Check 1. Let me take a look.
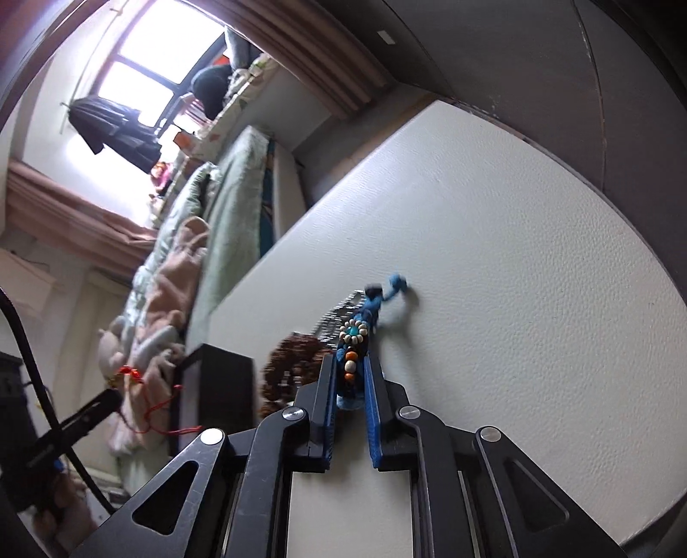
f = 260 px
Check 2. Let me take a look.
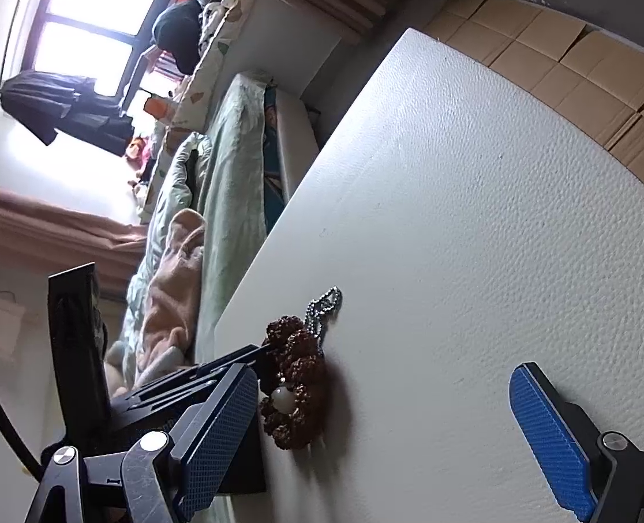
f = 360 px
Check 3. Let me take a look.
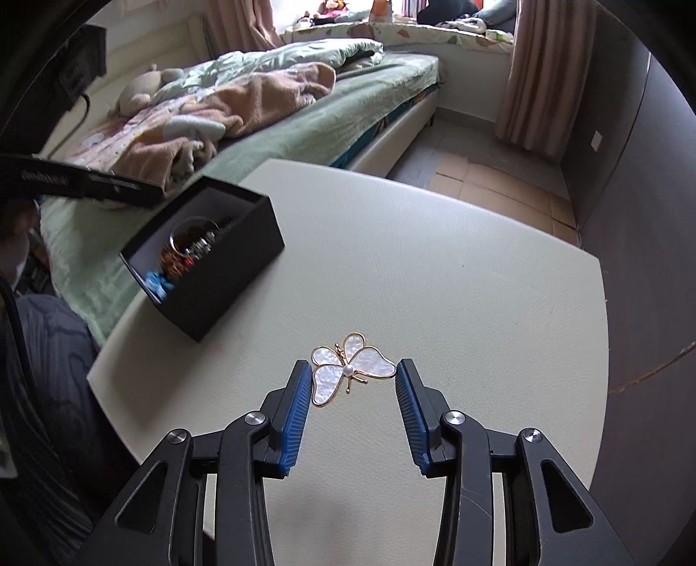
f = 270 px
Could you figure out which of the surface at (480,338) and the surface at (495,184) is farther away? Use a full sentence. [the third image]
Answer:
Checking the surface at (480,338) against the surface at (495,184), the farther from the camera turns out to be the surface at (495,184).
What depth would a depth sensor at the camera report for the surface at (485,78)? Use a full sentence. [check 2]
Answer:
The photo places the surface at (485,78) at a depth of 0.152 m.
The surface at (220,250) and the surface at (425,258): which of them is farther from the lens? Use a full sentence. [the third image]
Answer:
Comparing how far the surface at (220,250) and the surface at (425,258) are from the camera, the farther is the surface at (425,258).
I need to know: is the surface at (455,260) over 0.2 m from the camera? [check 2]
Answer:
No.
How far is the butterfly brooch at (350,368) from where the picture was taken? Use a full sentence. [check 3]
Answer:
The estimated depth of the butterfly brooch at (350,368) from the camera is 0.178 m.
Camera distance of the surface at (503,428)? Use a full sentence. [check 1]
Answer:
The surface at (503,428) lies at roughly 0.094 m from the camera.
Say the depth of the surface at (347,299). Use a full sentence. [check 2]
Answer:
Relative to the camera, the surface at (347,299) sits at a depth of 0.216 m.
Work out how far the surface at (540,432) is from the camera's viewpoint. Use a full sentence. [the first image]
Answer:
The range from the camera to the surface at (540,432) is 0.080 m.
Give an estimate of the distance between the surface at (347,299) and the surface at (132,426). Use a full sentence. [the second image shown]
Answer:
The 3D distance between the surface at (347,299) and the surface at (132,426) comes to 0.144 m.
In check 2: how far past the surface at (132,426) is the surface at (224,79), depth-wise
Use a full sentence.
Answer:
The distance from the camera to the surface at (224,79) minus the distance to the surface at (132,426) comes out to 1.393 m.
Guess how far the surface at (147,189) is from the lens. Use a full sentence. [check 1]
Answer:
The scene depth at the surface at (147,189) is 1.805 m.
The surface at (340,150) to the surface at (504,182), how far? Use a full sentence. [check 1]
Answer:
Taking depth into account, the surface at (340,150) and the surface at (504,182) are 1.364 m apart.
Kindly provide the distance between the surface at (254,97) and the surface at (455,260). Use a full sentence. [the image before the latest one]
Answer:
The distance separating the surface at (254,97) and the surface at (455,260) is roughly 1.307 m.
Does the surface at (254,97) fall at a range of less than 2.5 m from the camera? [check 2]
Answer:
Yes.
